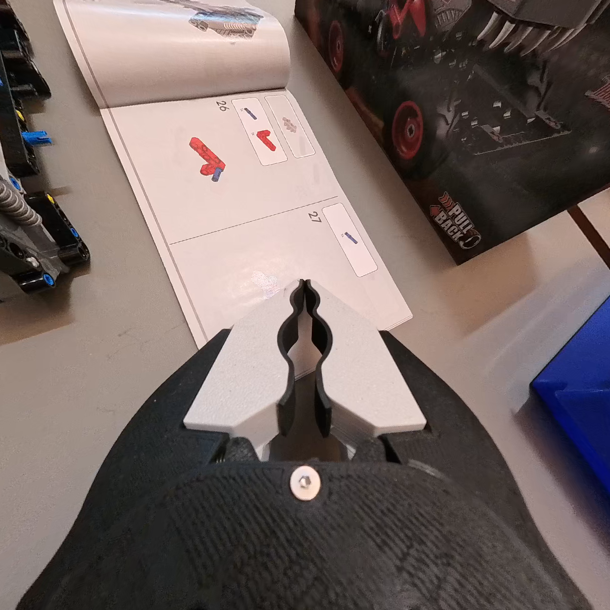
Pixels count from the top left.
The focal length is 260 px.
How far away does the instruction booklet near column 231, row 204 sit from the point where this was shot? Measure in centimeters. ~15.9 cm
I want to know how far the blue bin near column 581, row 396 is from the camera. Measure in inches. ~5.3 in
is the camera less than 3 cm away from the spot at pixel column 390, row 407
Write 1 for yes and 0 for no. 0
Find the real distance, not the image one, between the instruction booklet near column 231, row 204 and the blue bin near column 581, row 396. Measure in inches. ~8.8 in
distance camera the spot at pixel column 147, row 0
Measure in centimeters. ~17.3 cm
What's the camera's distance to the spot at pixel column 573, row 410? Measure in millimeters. ~142 mm
